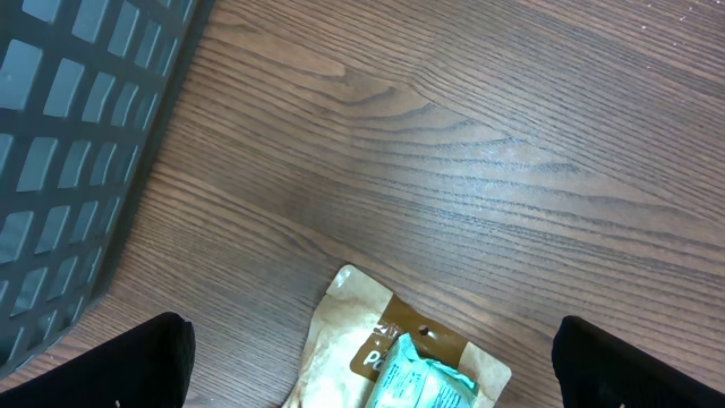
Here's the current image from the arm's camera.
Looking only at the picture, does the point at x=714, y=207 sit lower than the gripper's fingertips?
No.
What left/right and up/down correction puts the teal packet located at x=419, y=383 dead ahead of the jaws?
Right 37 mm, then down 146 mm.
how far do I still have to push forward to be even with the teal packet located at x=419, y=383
99 mm.
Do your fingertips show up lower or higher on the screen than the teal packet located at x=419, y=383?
Higher.
